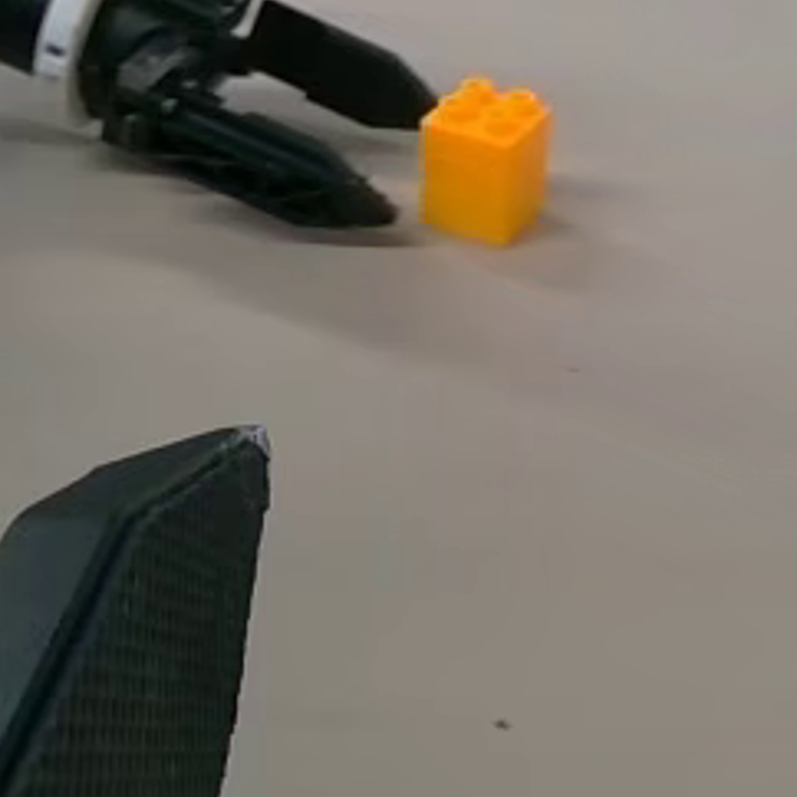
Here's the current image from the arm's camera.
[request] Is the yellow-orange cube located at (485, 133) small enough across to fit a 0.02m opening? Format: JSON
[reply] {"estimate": false}
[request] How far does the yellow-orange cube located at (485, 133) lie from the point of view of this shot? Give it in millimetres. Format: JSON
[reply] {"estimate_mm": 391}
